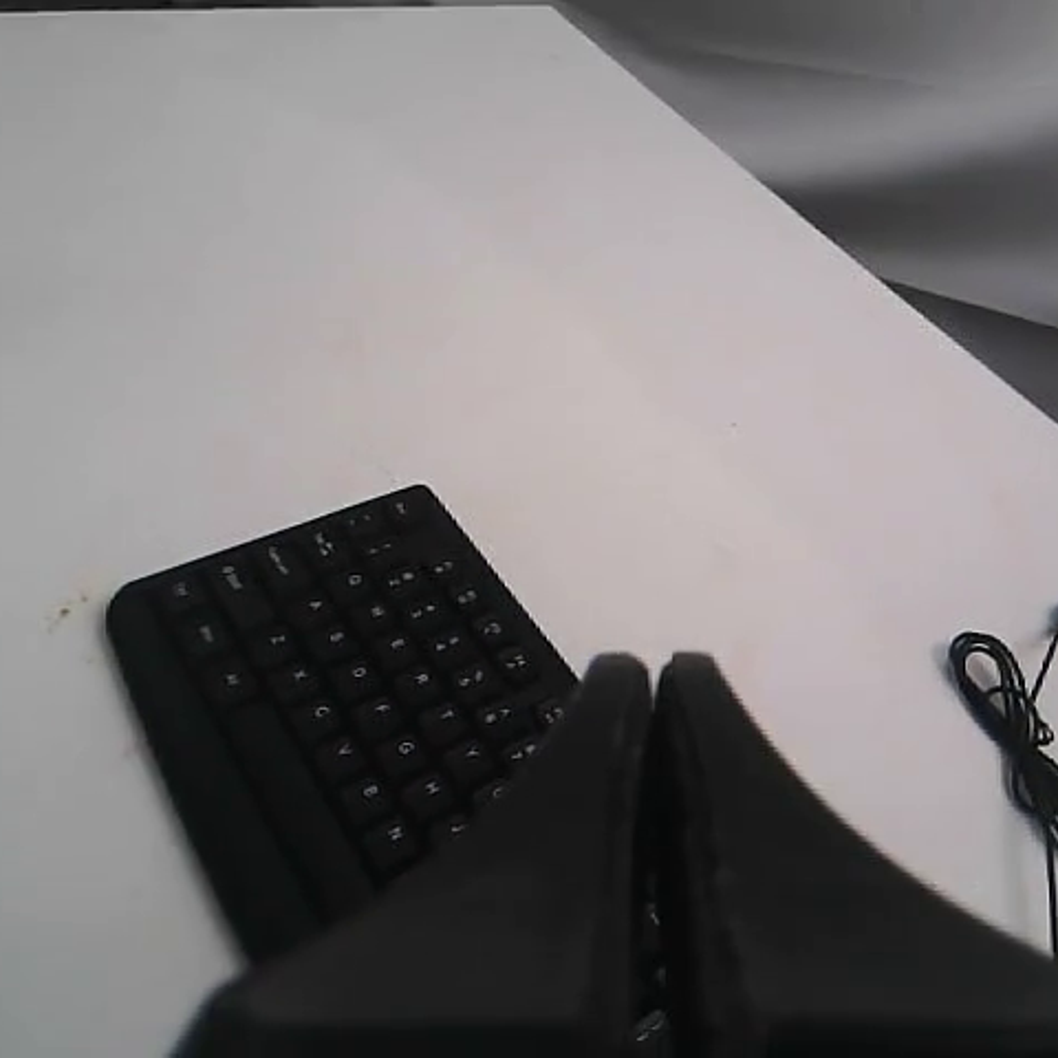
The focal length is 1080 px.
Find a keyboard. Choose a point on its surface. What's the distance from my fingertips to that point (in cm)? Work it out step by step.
Where the fingertips would meet: pixel (649, 788), depth ~ 12.0 cm
Keyboard: pixel (340, 682), depth ~ 41.4 cm
Forward = object depth - fingertip depth = 41.4 - 12.0 = 29.4 cm
Right of the fingertips ~ -11.3 cm
Down from the fingertips ~ 4.2 cm
Straight-line distance = sqrt(forward**2 + right**2 + down**2) = sqrt(29.4**2 + (-11.3)**2 + 4.2**2) = 31.8 cm
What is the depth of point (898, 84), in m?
1.02
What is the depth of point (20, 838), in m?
0.37
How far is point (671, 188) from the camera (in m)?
0.81
